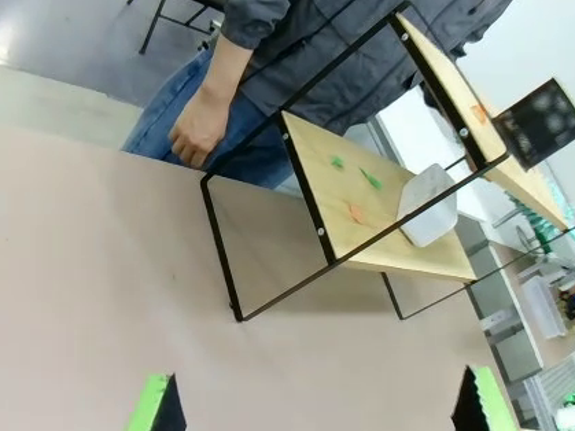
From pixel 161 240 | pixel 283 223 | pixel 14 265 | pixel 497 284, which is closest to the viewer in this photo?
pixel 14 265

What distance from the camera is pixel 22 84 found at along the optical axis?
5.994ft

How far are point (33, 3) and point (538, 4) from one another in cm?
256.0

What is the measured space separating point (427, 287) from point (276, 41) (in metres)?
0.608

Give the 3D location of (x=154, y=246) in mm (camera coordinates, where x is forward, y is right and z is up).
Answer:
(577, -159, -35)

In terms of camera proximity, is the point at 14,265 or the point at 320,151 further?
the point at 320,151

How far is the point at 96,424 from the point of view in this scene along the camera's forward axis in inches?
15.63

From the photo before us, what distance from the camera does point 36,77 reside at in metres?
1.904

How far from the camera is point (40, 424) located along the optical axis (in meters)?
0.360

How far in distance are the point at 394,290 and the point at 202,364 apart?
496 mm

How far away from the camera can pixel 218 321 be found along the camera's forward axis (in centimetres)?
57.7

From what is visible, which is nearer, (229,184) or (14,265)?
(14,265)

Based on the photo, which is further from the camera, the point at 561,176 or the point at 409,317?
the point at 561,176

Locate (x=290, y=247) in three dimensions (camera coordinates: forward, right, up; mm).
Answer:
(765, 4, -50)

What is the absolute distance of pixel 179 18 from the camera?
2.983 metres

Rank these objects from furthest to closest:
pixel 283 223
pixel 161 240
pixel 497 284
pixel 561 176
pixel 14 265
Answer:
1. pixel 561 176
2. pixel 497 284
3. pixel 283 223
4. pixel 161 240
5. pixel 14 265

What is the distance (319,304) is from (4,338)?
1.515ft

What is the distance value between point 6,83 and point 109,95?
51.3 cm

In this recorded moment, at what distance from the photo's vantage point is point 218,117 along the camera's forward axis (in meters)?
0.716

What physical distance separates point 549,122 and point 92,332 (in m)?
0.553

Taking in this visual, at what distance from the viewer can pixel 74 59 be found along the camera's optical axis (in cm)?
213.0

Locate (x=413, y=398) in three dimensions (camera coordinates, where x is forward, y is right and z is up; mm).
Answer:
(762, 211, -300)

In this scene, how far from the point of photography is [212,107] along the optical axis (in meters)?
0.706
